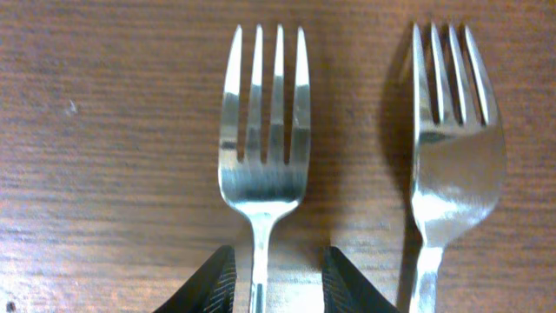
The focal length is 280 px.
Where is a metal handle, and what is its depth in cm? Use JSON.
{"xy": [423, 292], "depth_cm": 9.5}
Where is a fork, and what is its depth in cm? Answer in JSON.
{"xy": [458, 174], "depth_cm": 7.8}
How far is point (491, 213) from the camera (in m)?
0.098
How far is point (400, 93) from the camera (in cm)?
9.2
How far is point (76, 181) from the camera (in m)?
0.094
